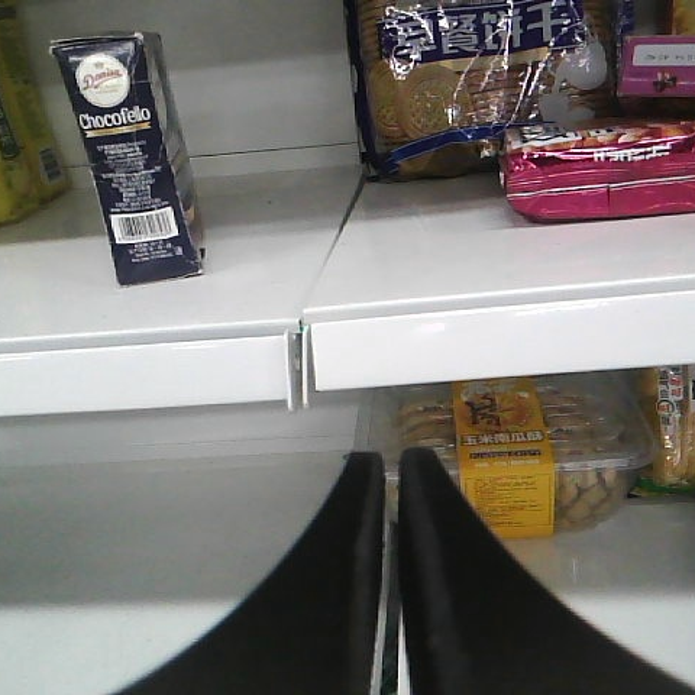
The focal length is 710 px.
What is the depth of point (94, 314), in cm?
34.5
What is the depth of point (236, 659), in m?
0.061
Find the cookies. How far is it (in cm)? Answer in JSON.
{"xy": [141, 152], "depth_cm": 34.6}
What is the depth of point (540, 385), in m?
0.644
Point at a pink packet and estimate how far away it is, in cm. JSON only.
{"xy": [633, 168], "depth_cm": 35.0}
